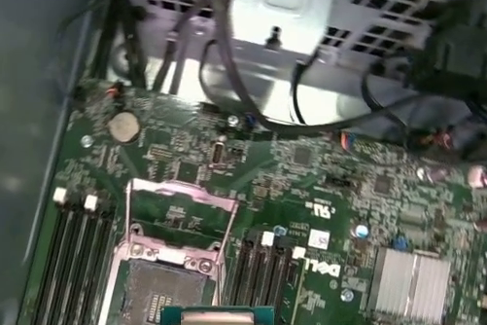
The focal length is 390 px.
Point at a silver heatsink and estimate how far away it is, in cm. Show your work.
Location: (411, 280)
Opposite edges: (373, 277), (446, 292)
Apparent size = sqrt((446 - 373)^2 + (292 - 277)^2) = 75 px
Real size: about 4.8 cm
Distance from the camera = focal length * real size / apparent size = 390 * 4.8 / 75 = 25.0 cm
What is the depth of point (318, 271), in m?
0.26
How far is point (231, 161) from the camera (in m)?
0.27
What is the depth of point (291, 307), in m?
0.26
